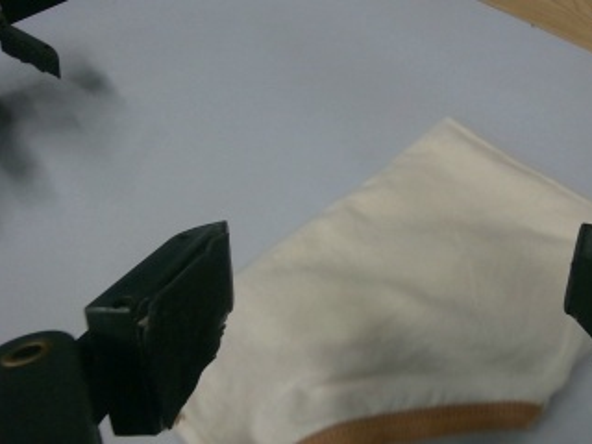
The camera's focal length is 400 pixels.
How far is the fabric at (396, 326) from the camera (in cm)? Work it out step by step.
Real size ≈ 15.7 cm
Opposite edges: (270, 252), (539, 411)
Size in pixels = √((539 - 270)² + (411 - 252)²) = 312 px
Depth = focal length × real size / size in pixels = 400 × 15.7 / 312 = 20.1 cm
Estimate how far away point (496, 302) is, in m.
0.21
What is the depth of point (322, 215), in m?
0.25
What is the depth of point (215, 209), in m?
0.26
